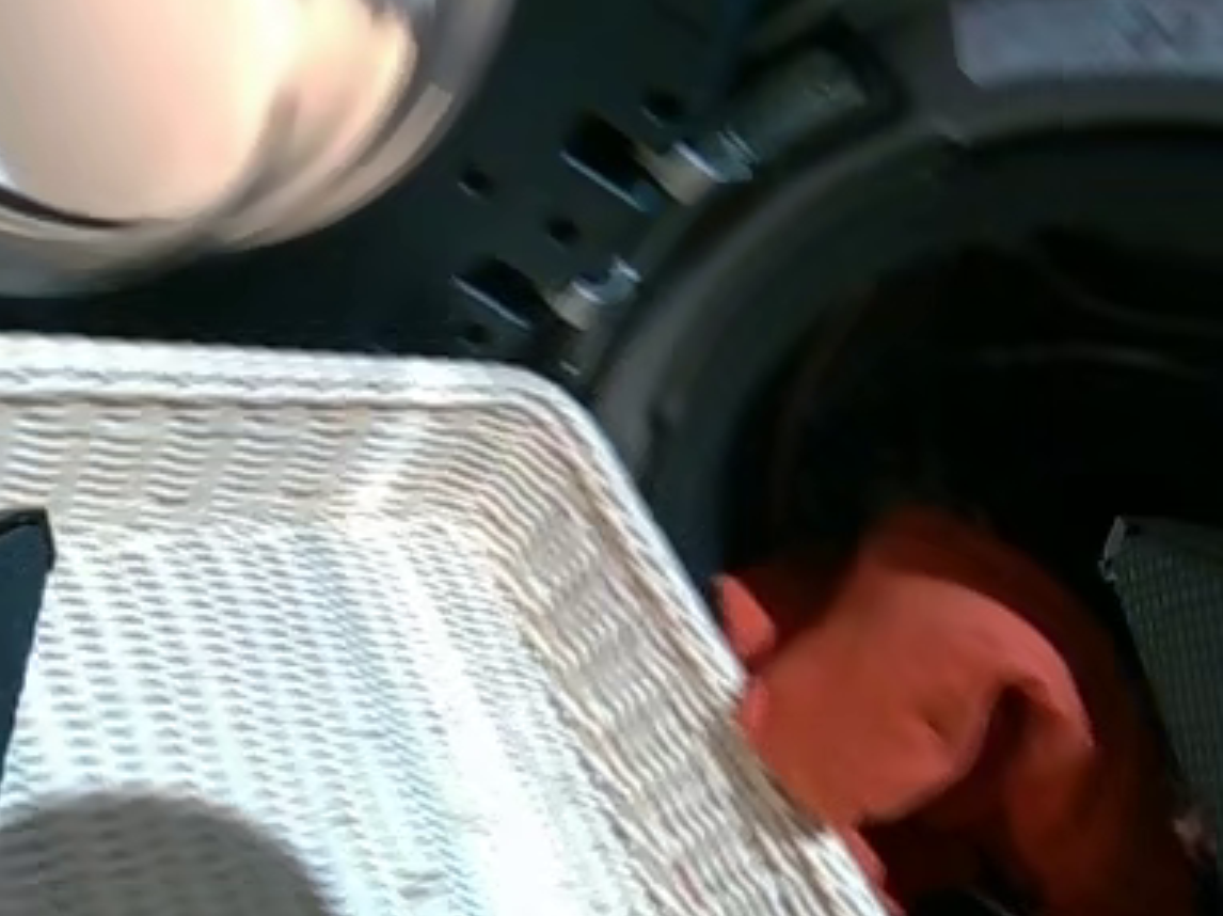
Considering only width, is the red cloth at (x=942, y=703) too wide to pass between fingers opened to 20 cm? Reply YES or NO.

NO

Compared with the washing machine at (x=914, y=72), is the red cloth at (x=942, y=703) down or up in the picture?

Down

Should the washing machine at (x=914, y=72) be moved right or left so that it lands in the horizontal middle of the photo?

Left

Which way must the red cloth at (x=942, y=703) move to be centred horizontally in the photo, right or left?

Left

